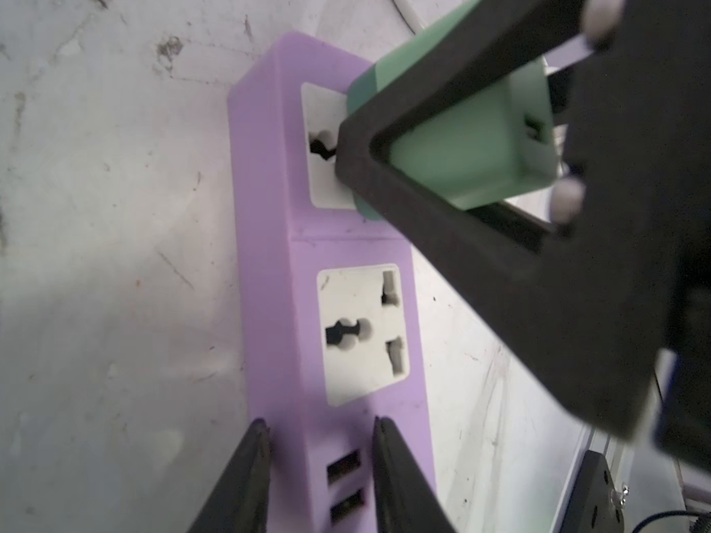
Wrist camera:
How far in front of the end effector tip, along its axis, is the purple power strip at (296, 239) (mm)? Roughly is fine. Write numbers in words.
Answer: twenty millimetres
wrist camera: gripper needs up or down to point at the purple power strip?
Answer: up
